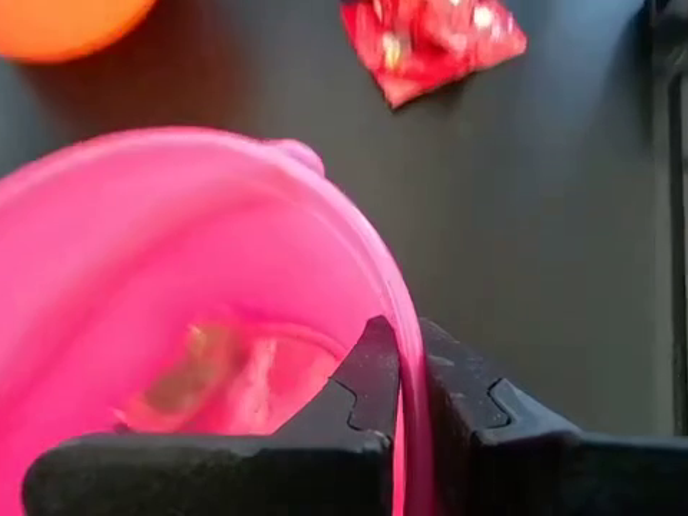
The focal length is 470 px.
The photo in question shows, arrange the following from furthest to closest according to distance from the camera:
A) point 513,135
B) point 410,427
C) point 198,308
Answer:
point 513,135, point 198,308, point 410,427

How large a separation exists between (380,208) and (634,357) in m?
0.13

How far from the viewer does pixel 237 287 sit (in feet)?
0.52

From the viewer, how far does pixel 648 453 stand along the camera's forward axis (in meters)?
0.03

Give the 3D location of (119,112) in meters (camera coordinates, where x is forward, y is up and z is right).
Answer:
(0.271, 0.086, -0.132)

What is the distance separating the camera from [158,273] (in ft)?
0.49

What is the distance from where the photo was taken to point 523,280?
21.8 cm

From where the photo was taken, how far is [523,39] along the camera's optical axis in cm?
26.0

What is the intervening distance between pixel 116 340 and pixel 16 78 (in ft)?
0.77

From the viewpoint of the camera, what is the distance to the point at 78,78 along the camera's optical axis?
0.927 feet

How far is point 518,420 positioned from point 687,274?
0.660 feet

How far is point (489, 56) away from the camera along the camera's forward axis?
0.26 metres

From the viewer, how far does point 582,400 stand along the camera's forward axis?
199 millimetres

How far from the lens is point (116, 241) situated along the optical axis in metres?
0.14

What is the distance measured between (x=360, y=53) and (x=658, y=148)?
0.17 metres

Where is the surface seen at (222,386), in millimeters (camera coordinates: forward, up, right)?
(162, -45, -43)

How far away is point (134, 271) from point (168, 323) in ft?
0.07

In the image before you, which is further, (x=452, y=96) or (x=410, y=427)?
(x=452, y=96)

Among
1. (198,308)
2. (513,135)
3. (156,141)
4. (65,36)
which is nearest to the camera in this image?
(156,141)

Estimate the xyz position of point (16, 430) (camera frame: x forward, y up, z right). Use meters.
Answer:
(0.137, -0.052, -0.099)

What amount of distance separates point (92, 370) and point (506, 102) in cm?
23.1

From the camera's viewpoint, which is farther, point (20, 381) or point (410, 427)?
point (20, 381)

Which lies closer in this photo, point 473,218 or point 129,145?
point 129,145
